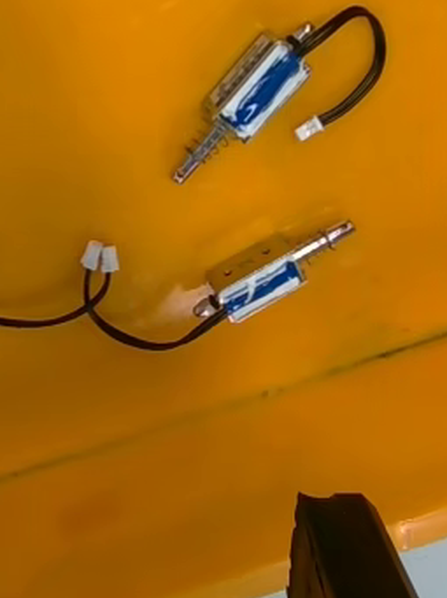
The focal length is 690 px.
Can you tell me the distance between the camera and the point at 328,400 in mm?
284

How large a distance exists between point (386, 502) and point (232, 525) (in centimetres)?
5.2

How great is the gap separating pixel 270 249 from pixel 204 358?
5.3cm

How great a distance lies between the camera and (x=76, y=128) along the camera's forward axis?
20.4 cm

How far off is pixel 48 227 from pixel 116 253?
2.5cm

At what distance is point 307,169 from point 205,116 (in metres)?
0.042

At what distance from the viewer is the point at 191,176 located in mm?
223

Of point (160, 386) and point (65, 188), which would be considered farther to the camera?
point (160, 386)

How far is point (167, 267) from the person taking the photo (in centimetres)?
24.2

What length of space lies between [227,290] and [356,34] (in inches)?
3.62

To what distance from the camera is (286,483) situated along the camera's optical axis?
261 mm

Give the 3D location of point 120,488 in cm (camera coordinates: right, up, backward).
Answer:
(-4.0, -7.1, -27.2)

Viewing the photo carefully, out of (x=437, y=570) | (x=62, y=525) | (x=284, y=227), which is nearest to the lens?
(x=284, y=227)

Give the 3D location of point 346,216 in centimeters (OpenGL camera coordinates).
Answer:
(4.3, 3.0, -24.8)

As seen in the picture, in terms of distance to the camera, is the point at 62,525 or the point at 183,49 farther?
the point at 62,525

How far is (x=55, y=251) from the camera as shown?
227 mm

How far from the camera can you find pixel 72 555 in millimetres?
254

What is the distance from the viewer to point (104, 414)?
274 millimetres

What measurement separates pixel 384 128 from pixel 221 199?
0.059 m

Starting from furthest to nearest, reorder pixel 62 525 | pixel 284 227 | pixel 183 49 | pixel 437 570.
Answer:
pixel 437 570 → pixel 62 525 → pixel 284 227 → pixel 183 49

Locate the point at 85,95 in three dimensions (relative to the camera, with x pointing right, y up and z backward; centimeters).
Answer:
(-4.1, 6.1, -19.9)

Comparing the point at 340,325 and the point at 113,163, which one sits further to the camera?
the point at 340,325

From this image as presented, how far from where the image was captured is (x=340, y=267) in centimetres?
26.1
